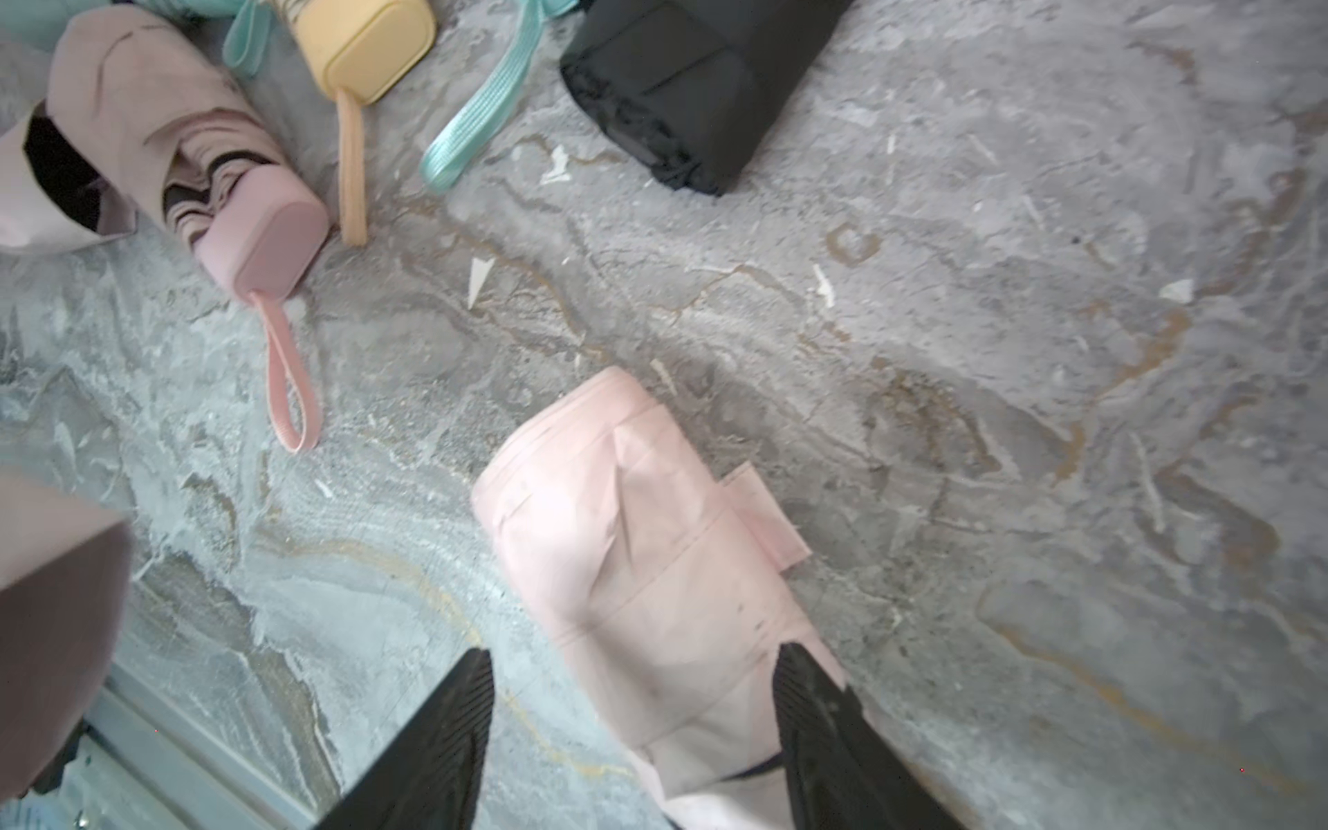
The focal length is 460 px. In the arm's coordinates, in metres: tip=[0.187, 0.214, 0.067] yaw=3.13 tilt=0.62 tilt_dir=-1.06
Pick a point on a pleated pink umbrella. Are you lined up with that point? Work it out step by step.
Pleated pink umbrella: pixel (648, 548)
Spot straight below the gripper: (668, 638)
Error right in the image: about -0.005 m
Error up in the image: about 0.020 m
Image right, in the arm's axes = (cos(yaw), sin(yaw)) = (cos(3.13), sin(3.13)) = (-1.000, 0.012)
Image up, in the arm's axes = (-sin(yaw), cos(yaw)) = (-0.012, -1.000)
Move = error right * image right + error up * image up = -0.005 * (-1.000, 0.012) + 0.020 * (-0.012, -1.000) = (0.005, -0.020) m
Target = tip + move = (0.187, 0.214) + (0.005, -0.020) = (0.192, 0.194) m
Length of the move = sqrt(0.005^2 + (-0.020)^2) = 0.021 m
Lined up (within 0.02 m)? 0.021 >= 0.02, so no
